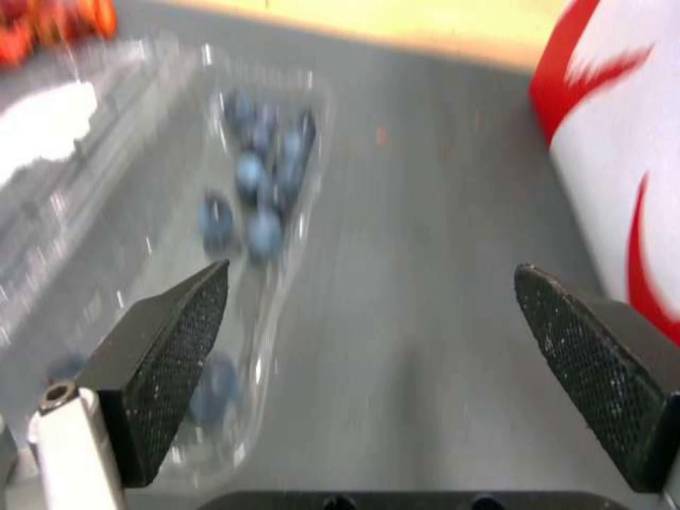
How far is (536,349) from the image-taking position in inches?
6.97

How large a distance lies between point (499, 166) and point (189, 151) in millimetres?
221

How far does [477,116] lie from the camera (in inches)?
11.31

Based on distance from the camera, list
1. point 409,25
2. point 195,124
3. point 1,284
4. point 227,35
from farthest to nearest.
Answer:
point 409,25 > point 227,35 > point 195,124 > point 1,284

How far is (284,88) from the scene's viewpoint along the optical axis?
0.908 ft

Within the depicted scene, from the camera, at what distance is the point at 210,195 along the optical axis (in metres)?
0.208

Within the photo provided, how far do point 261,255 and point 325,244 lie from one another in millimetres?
37

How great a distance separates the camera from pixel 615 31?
0.650 feet

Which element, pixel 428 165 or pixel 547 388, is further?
pixel 428 165

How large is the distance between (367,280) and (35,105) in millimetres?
244

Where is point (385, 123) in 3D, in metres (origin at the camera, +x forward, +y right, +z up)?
(0.268, 0.034, 0.079)

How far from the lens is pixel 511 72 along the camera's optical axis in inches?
13.29

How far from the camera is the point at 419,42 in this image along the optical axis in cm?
35.1

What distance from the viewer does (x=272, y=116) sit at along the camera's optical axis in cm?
25.6

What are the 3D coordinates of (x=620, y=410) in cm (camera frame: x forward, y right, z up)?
(7.5, 6.1, -2.5)

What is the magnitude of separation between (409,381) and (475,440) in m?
0.034

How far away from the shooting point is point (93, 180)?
204mm

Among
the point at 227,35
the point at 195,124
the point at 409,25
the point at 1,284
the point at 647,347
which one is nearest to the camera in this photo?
the point at 647,347

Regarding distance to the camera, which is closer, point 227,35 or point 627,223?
point 627,223

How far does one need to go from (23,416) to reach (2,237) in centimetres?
8.4

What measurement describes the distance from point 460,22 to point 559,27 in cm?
14.2

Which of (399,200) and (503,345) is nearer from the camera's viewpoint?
(503,345)

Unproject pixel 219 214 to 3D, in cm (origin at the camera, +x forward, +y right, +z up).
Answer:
(20.0, -7.2, 2.0)
